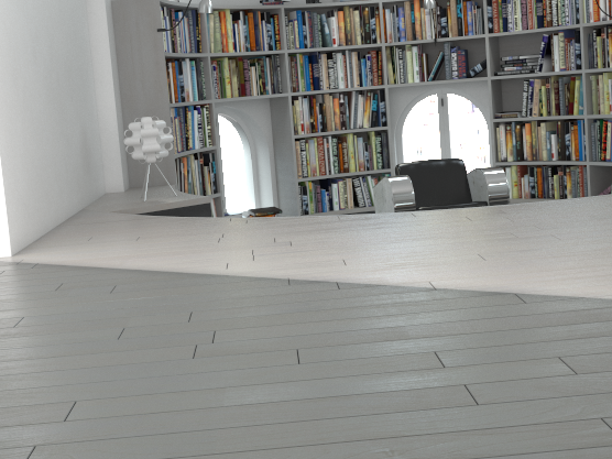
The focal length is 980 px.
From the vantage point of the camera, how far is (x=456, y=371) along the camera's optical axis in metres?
2.14

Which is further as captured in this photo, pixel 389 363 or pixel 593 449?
pixel 389 363

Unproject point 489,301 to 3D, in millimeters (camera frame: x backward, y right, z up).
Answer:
(-2765, 517, -201)

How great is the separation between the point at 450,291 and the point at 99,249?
1.93m

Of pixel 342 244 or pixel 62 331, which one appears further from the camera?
pixel 342 244

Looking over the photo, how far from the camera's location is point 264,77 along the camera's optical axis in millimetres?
8544

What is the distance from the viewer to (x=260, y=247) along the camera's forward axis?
402 cm

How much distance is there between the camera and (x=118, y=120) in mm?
6882

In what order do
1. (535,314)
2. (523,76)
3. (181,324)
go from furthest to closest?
(523,76)
(181,324)
(535,314)

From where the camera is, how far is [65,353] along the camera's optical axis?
2.56m

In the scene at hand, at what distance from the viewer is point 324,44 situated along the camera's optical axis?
8.88 meters

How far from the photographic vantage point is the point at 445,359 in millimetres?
2237

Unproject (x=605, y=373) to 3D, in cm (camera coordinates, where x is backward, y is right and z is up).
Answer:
(-205, 62, -30)

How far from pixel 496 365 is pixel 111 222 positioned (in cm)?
339

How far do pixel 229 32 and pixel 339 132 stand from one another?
1.40 meters

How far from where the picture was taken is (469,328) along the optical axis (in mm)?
2488

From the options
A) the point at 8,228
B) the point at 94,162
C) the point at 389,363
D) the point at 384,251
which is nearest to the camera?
the point at 389,363

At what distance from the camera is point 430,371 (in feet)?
7.08

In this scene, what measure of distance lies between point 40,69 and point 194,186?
2750 millimetres

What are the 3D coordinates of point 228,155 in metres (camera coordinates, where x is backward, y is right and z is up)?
(-29.59, -2.36, 2.24)

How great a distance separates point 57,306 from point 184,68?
4.79 m

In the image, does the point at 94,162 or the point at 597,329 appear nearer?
the point at 597,329

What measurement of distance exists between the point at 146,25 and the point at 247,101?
1909 mm
